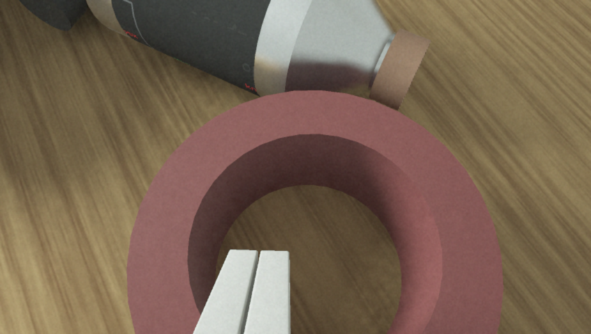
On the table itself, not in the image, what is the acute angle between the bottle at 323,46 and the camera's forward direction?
approximately 64 degrees
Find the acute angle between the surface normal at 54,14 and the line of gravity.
approximately 90 degrees
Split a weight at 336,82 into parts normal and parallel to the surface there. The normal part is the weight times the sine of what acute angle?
approximately 10 degrees
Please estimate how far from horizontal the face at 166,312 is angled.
approximately 0 degrees
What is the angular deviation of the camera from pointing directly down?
approximately 24 degrees
